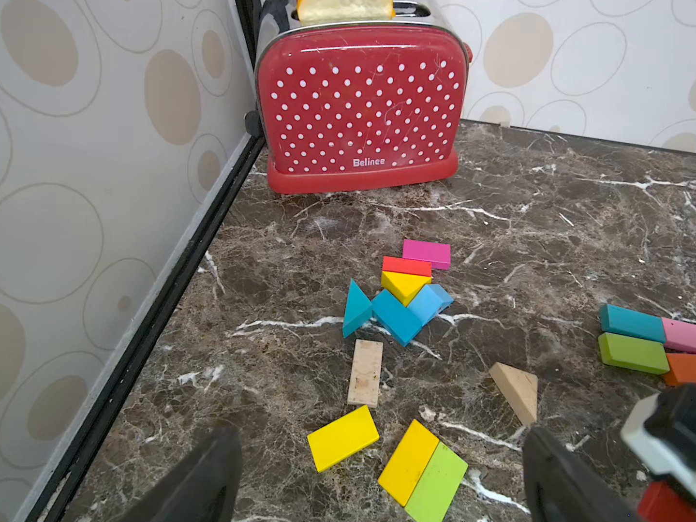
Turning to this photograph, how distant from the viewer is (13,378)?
0.315m

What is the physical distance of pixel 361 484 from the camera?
29.2cm

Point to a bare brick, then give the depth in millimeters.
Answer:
(365, 372), 328 millimeters

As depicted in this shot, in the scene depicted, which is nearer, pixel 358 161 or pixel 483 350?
pixel 483 350

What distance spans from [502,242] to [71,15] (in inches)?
19.82

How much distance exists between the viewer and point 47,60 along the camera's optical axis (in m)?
0.302

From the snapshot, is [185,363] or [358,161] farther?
[358,161]

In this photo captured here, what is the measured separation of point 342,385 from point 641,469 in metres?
0.293

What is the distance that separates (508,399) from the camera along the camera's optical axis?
0.315 metres

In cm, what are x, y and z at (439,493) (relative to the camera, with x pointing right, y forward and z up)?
(7.9, 27.2, -18.7)

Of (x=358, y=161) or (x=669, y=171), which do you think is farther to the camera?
(x=669, y=171)

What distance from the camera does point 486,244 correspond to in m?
0.422

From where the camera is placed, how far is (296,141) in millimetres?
409

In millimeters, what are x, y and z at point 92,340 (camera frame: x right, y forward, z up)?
(-280, 386, -82)

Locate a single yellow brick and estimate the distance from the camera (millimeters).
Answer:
(343,437), 299 millimeters

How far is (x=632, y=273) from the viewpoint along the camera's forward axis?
38.7 cm

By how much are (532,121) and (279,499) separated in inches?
26.17

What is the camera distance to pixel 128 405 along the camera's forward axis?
13.35 inches

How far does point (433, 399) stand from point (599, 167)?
0.460 m
